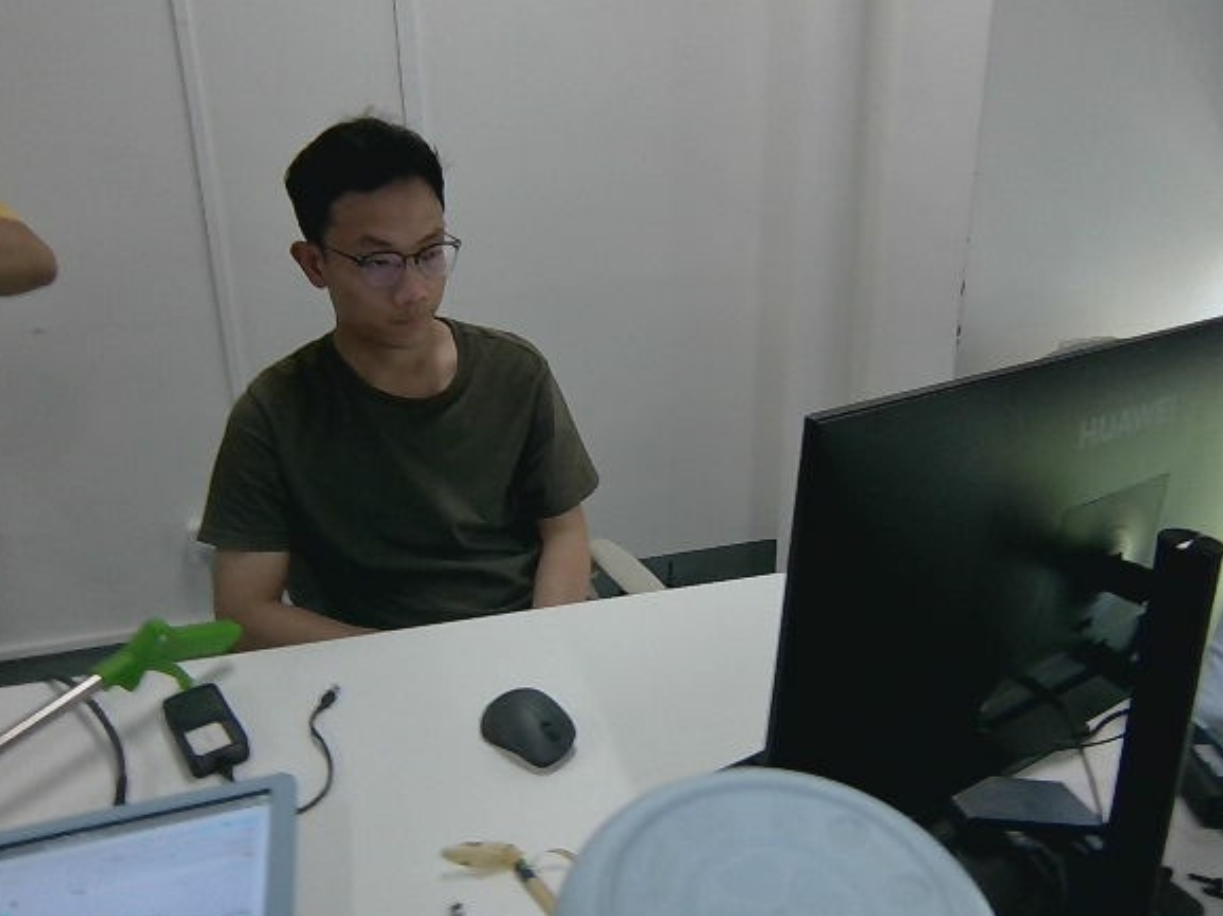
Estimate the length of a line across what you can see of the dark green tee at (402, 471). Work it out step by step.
Actual size ≈ 45.6 cm
Edge pixels: (227, 431), (565, 509)
Apparent size = sqrt((565 - 227)^2 + (509 - 431)^2) = 347 px
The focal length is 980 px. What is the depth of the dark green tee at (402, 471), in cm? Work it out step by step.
Depth = focal length * actual size / apparent size = 980 * 45.6 / 347 = 128.8 cm
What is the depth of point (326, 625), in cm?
125.9
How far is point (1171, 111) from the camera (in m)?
1.859
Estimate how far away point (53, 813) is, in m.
0.862
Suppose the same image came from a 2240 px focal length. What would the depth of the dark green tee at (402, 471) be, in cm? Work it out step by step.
Depth = focal length * actual size / apparent size = 2240 * 45.6 / 347 = 294.4 cm
